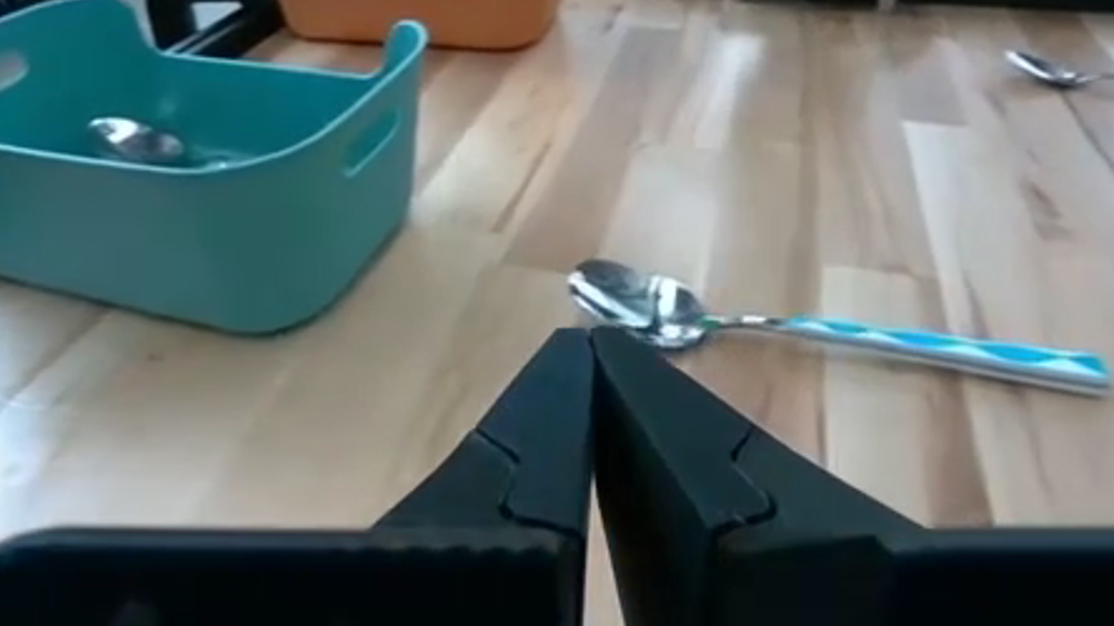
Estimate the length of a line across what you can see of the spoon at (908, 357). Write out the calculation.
Actual size: about 17.6 cm
Edge pixels: (571, 292), (1097, 394)
Size in the image = sqrt((1097 - 571)^2 + (394 - 292)^2) = 536 px
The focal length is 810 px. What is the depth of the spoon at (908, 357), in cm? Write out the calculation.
Depth = focal length * actual size / size in the image = 810 * 17.6 / 536 = 26.6 cm
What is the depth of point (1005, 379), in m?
0.27
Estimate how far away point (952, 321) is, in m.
0.30
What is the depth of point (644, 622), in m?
0.08
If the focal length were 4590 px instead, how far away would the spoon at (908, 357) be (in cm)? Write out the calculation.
Depth = focal length * actual size / size in the image = 4590 * 17.6 / 536 = 150.7 cm
